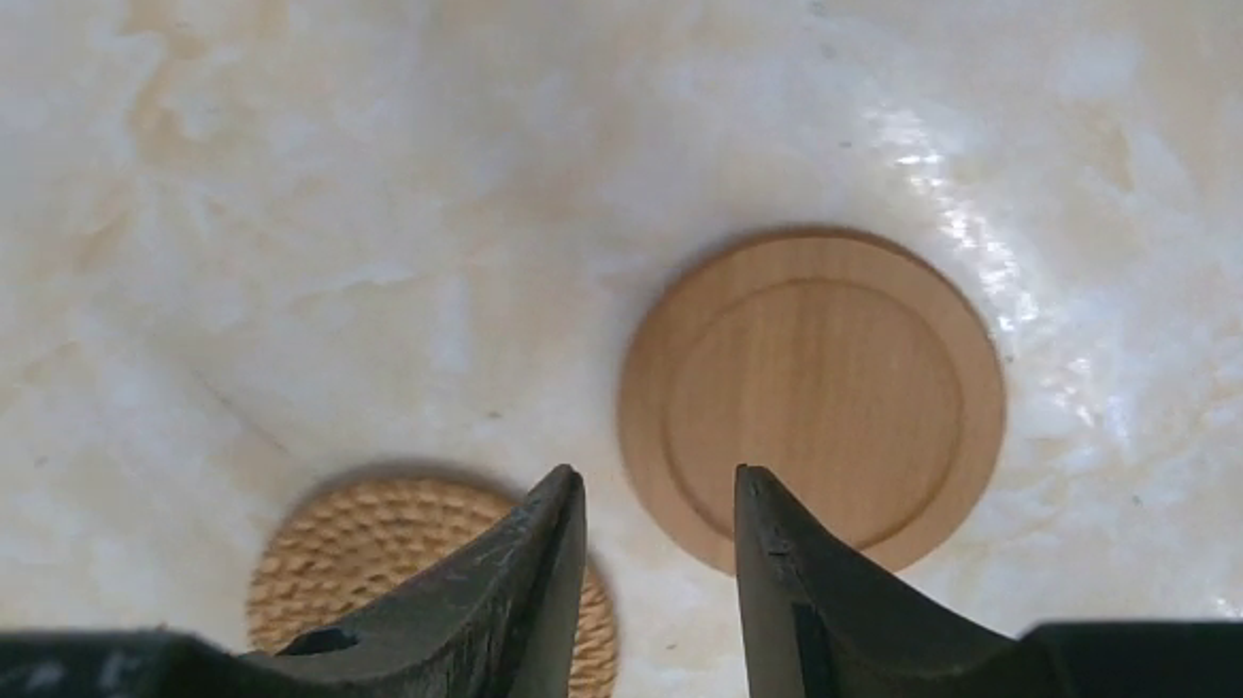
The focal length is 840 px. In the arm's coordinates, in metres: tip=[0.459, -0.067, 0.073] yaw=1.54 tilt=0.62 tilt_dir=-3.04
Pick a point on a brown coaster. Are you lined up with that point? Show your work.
Brown coaster: at (820, 358)
Where the gripper would land if lowered vertically: (681, 411)
Error right in the image ≈ 0.032 m
Error up in the image ≈ 0.014 m
Image right, in the arm's axes = (cos(yaw), sin(yaw)) = (cos(1.54), sin(1.54)) = (0.031, 1.000)
Image up, in the arm's axes = (-sin(yaw), cos(yaw)) = (-1.000, 0.031)
Move = error right * image right + error up * image up = 0.032 * (0.031, 1.000) + 0.014 * (-1.000, 0.031) = (-0.013, 0.032) m
New position = tip + move = (0.459, -0.067) + (-0.013, 0.032) = (0.446, -0.035) m
Distance to move = sqrt((-0.013)^2 + 0.032^2) = 0.035 m
Lined up (within 0.02 m)? 0.035 >= 0.02, so no
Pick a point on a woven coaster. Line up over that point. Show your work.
Woven coaster: at (356, 541)
Where the gripper would land if lowered vertically: (681, 411)
Error right in the image ≈ -0.082 m
Error up in the image ≈ -0.038 m
Image right, in the arm's axes = (cos(yaw), sin(yaw)) = (cos(1.54), sin(1.54)) = (0.031, 1.000)
Image up, in the arm's axes = (-sin(yaw), cos(yaw)) = (-1.000, 0.031)
Move = error right * image right + error up * image up = -0.082 * (0.031, 1.000) + (-0.038) * (-1.000, 0.031) = (0.035, -0.083) m
New position = tip + move = (0.459, -0.067) + (0.035, -0.083) = (0.494, -0.150) m
Distance to move = sqrt(0.035^2 + (-0.083)^2) = 0.090 m
Lined up to begin with (within 0.02 m)? 0.090 >= 0.02, so no
